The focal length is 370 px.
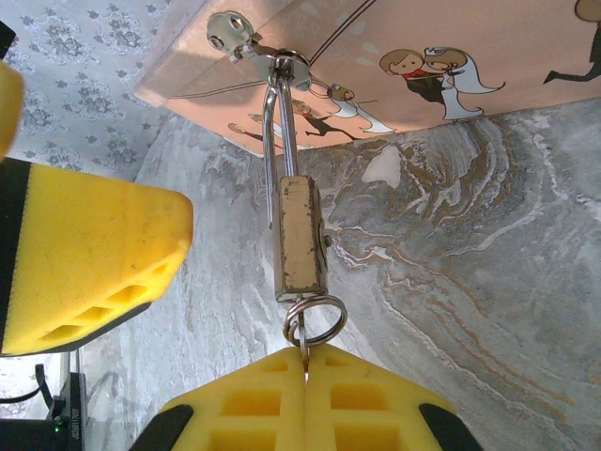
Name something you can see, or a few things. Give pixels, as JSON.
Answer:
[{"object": "key ring", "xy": [339, 327]}]

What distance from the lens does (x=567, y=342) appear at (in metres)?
0.083

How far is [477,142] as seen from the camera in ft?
0.395

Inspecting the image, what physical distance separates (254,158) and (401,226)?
14.8cm

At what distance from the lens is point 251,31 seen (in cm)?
10.8

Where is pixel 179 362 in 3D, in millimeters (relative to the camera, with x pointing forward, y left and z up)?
(236, 79, -88)

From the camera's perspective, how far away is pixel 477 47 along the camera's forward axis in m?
0.092

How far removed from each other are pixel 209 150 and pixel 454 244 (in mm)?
271

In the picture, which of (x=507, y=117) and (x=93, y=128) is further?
(x=93, y=128)

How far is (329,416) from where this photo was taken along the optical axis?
60 mm

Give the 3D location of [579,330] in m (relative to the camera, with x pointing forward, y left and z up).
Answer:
(0.083, -0.063, -0.024)

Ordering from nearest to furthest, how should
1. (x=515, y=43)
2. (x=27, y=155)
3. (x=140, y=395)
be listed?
(x=515, y=43) < (x=140, y=395) < (x=27, y=155)

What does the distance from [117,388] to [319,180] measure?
0.265 m

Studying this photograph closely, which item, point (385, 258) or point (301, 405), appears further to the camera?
point (385, 258)

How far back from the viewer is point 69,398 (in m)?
0.397

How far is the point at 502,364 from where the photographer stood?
0.092 meters

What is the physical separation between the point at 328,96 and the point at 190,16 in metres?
0.053

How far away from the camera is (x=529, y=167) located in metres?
0.104
